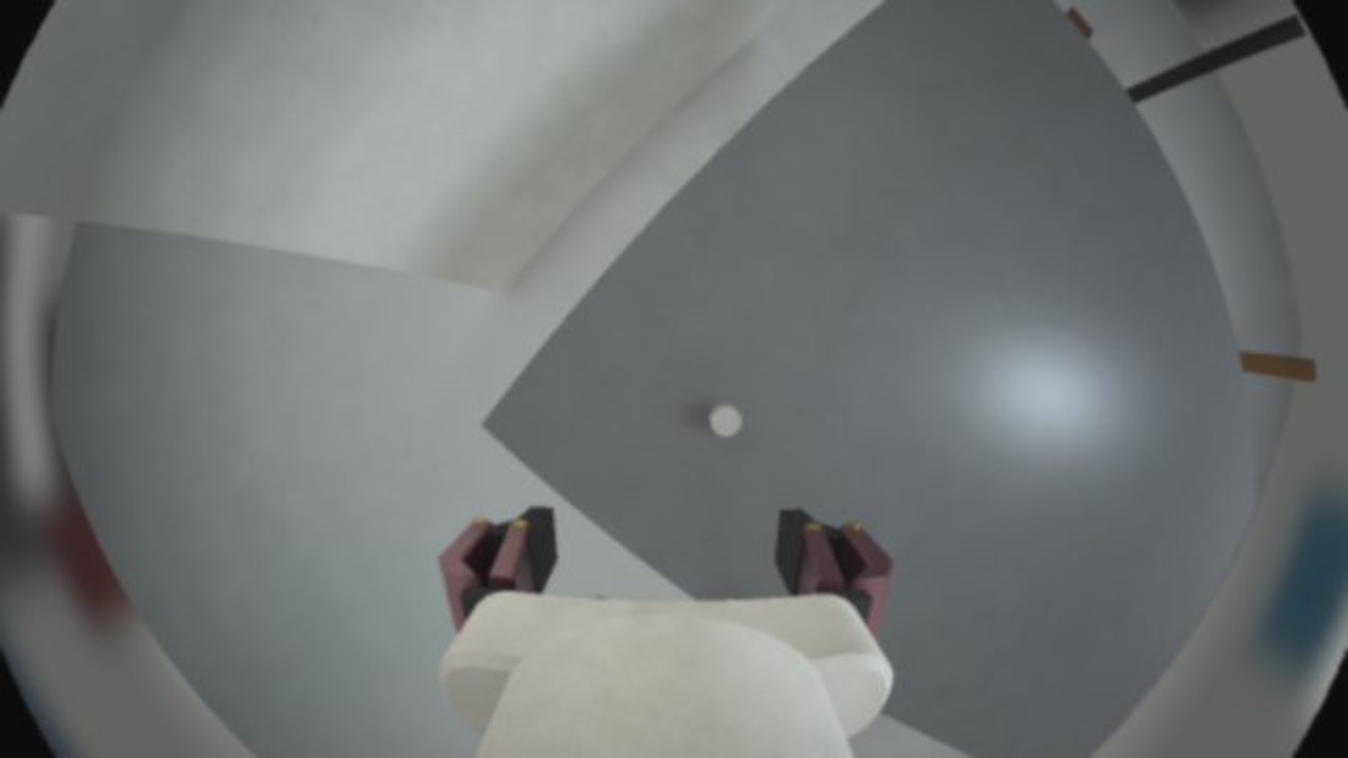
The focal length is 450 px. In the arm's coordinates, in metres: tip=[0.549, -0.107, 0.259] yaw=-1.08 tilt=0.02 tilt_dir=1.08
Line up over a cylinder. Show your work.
Cylinder: at (725, 420)
Where the gripper would land: (670, 410)
Error right in the picture ≈ 0.053 m
Error up in the picture ≈ -0.005 m
Picture right, in the arm's axes = (cos(yaw), sin(yaw)) = (cos(-1.08), sin(-1.08)) = (0.471, -0.882)
Picture up, in the arm's axes = (-sin(yaw), cos(yaw)) = (0.882, 0.471)
Move = error right * picture right + error up * picture up = 0.053 * (0.471, -0.882) + (-0.005) * (0.882, 0.471) = (0.021, -0.049) m
New position = tip + move = (0.549, -0.107) + (0.021, -0.049) = (0.570, -0.156) m
Distance to move = sqrt(0.021^2 + (-0.049)^2) = 0.053 m
Already lined up (within 0.02 m)? 0.053 >= 0.02, so no
